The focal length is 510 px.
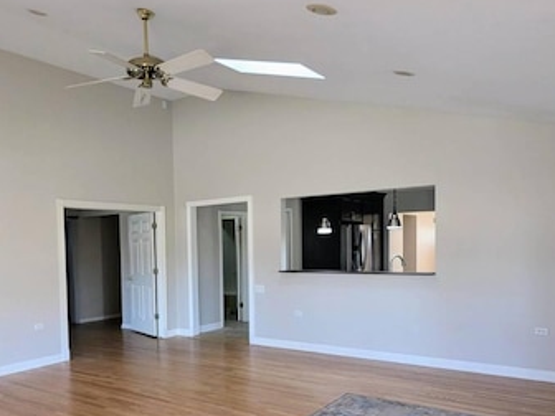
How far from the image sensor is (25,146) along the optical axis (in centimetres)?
592

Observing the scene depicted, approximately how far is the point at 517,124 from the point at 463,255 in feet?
4.67

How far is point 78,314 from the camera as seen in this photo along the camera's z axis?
9.31 m

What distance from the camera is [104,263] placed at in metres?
9.86

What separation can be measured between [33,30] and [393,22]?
367cm

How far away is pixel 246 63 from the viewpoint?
16.2ft

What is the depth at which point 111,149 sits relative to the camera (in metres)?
7.09

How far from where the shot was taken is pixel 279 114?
23.8 feet

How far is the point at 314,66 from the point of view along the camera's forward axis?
4.40 m

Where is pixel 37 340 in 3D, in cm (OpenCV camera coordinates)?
(-297, 164, 587)

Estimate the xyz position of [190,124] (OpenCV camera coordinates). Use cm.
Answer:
(-138, -126, 808)

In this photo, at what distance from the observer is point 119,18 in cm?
384

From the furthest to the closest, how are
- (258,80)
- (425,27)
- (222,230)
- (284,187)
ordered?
(222,230), (284,187), (258,80), (425,27)

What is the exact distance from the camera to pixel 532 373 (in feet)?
18.2

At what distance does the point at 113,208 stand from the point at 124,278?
74.3 inches

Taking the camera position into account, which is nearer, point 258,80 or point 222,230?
point 258,80

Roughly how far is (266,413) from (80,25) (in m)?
3.61

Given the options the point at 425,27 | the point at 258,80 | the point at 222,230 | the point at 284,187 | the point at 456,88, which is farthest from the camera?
the point at 222,230

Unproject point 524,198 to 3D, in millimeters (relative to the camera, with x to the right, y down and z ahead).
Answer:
(2464, -49, 5680)

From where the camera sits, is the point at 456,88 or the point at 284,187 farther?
the point at 284,187

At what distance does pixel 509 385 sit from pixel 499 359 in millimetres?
447

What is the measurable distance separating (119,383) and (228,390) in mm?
1221
